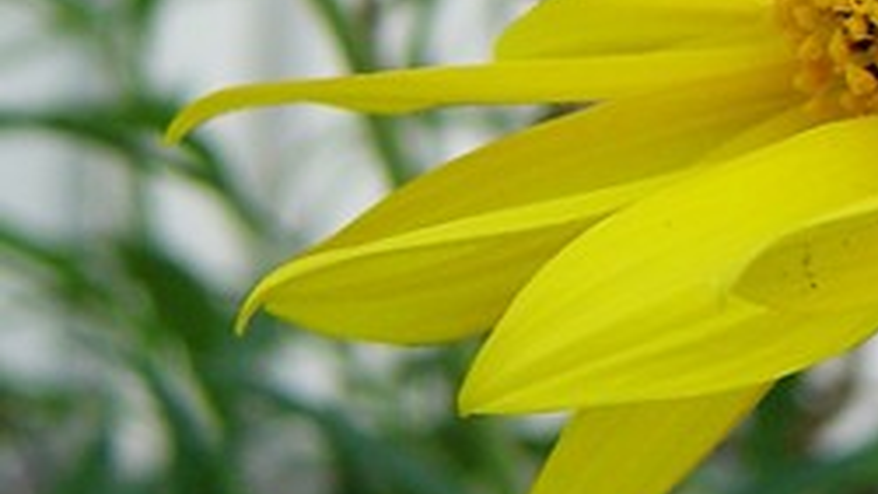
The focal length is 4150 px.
Range to the elongated yellow petal at pixel (x=505, y=82) (metres)? Number only. Answer: 0.190
